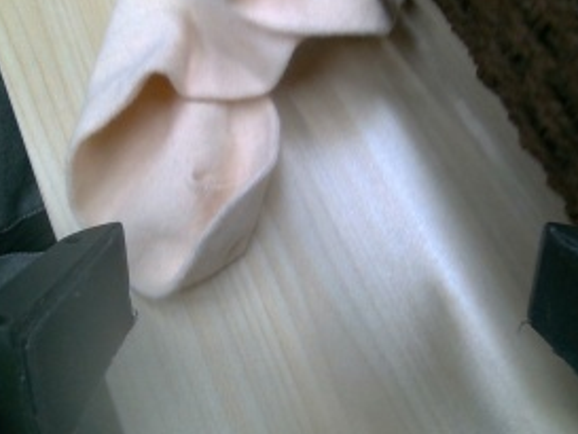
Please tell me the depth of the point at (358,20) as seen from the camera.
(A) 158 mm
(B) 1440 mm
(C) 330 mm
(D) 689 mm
A
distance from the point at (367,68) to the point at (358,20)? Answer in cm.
1.7 cm
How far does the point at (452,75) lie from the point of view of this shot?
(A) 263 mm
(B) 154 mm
B
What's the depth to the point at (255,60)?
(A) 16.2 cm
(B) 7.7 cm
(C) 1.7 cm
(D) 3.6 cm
A
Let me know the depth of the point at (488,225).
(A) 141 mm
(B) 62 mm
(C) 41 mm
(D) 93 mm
A
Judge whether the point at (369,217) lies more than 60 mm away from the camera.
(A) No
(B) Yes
B
